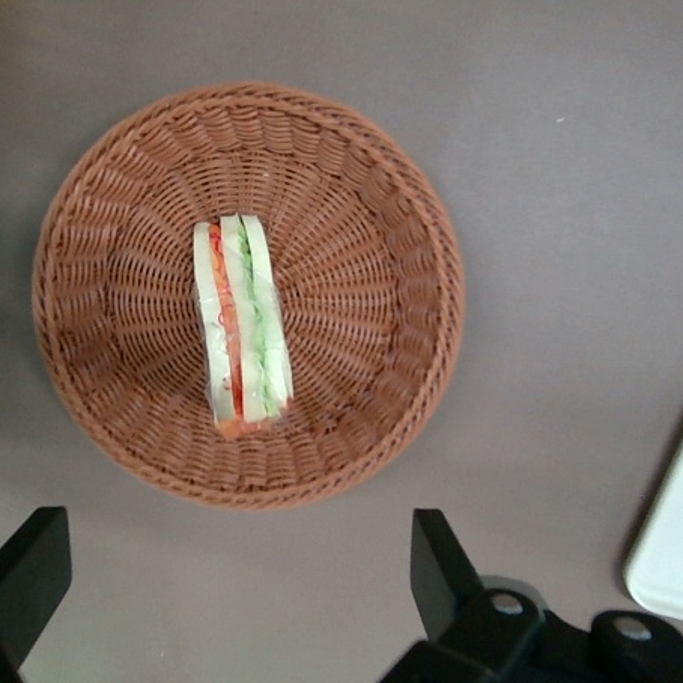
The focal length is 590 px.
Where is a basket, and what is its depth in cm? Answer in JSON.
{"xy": [376, 247], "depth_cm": 42.7}
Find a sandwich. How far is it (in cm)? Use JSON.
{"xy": [241, 324], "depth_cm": 36.4}
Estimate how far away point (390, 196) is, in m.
0.39
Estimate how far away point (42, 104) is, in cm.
42.2
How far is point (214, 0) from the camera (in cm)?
40.2
